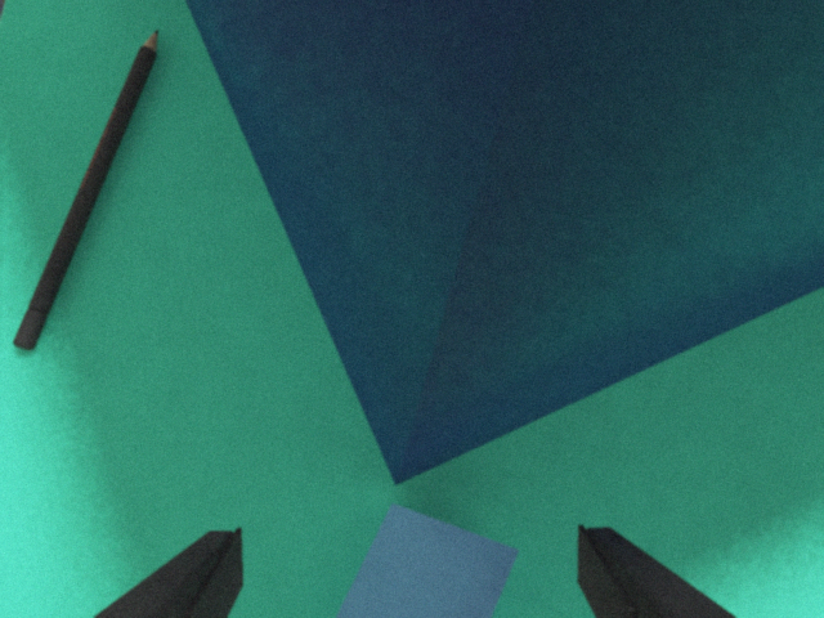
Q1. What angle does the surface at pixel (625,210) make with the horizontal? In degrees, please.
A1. 90

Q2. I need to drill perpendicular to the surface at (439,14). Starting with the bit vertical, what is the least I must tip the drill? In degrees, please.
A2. 90

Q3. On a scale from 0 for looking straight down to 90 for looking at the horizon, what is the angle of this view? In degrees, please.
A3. 19

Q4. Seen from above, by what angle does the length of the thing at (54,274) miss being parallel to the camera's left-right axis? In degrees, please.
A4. 78

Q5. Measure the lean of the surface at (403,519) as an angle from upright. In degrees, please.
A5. 24

